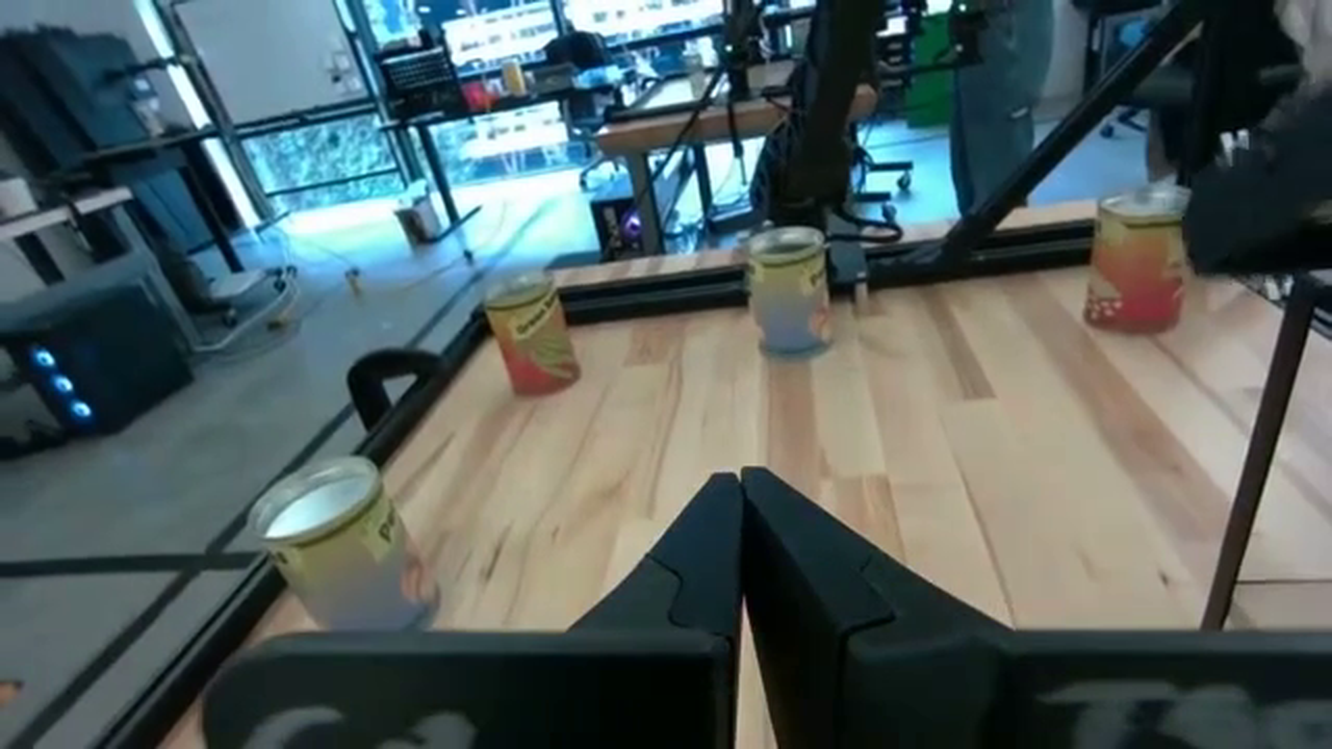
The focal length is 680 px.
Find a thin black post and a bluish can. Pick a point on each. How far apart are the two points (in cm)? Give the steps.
Thin black post: at (1287, 352), depth ≈ 22.2 cm
Bluish can: at (787, 263), depth ≈ 54.9 cm
Difference across the image ≈ 14.0 cm
Depth difference = 54.9 - 22.2 = 32.7 cm
Straight-line distance = √(difference across the image² + depth difference²) = √(14.0² + 32.7²) = 35.6 cm
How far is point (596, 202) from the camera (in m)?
2.641
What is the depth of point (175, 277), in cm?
340.3
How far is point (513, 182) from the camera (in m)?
4.603
